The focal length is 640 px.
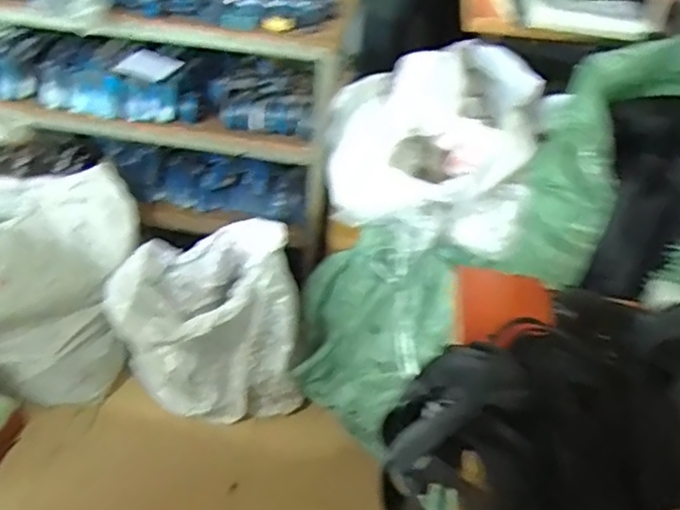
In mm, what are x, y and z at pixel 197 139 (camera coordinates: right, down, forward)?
(-397, -321, 1737)

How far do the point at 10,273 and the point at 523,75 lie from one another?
1.413m

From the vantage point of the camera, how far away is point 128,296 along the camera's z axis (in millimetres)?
1618

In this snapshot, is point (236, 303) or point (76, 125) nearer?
point (236, 303)

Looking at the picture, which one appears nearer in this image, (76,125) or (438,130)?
(438,130)

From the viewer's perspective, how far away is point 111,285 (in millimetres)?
1626

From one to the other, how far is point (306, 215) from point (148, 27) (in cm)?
62.6

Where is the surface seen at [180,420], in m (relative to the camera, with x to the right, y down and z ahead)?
(-0.446, 0.460, 1.778)

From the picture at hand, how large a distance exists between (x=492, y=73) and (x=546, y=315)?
1.075m

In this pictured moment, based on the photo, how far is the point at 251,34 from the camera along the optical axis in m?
1.499

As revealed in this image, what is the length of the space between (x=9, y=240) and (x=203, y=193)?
0.550m

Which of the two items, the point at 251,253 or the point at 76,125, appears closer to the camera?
the point at 251,253

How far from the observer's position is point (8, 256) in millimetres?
1561

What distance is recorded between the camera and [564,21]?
163.4 centimetres

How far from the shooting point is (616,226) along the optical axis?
0.849 m

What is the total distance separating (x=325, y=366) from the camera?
1.724 m

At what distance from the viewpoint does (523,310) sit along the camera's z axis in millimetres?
804

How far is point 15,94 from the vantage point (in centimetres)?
165.6

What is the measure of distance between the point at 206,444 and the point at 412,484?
50.73 inches

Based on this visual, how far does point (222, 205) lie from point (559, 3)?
1.096 metres

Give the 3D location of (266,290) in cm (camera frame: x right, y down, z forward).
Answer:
(-18.0, 8.4, 153.4)
